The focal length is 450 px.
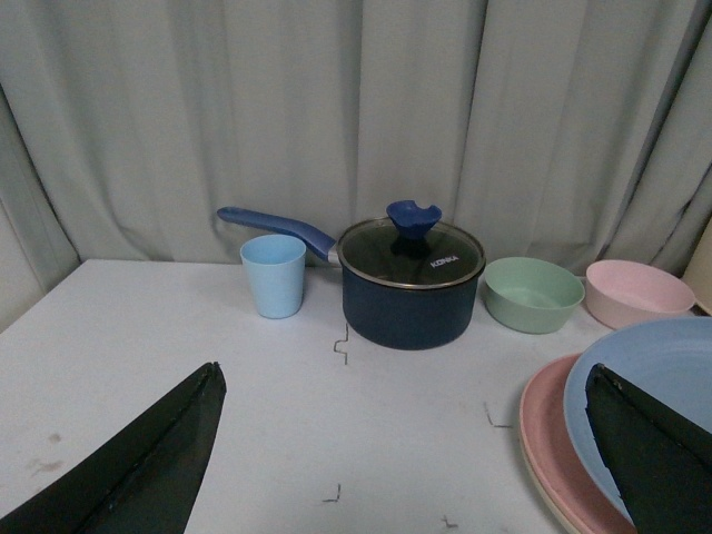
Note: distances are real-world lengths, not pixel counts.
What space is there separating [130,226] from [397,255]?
388mm

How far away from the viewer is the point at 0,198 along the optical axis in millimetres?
516

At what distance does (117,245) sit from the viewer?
64.3cm

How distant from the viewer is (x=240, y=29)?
457 millimetres

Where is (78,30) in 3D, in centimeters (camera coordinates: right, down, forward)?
(-29.7, -26.0, 47.0)

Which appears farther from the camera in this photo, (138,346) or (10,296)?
(10,296)

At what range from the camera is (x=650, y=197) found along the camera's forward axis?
552 mm

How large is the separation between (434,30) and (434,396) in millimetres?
374

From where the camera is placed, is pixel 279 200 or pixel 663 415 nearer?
pixel 663 415

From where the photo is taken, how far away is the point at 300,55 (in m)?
0.473

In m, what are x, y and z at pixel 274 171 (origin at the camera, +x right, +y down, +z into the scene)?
(-0.101, -0.126, 0.549)

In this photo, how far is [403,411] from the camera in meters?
0.426

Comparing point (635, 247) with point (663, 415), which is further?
point (635, 247)

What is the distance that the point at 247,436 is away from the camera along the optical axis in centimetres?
39.7

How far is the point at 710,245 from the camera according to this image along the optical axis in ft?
1.841

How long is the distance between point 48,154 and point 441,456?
571 millimetres

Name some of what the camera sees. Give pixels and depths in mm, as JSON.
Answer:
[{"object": "light blue plate", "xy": [651, 356], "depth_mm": 413}, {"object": "pink plate", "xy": [542, 428], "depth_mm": 384}]

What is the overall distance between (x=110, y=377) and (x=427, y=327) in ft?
1.115
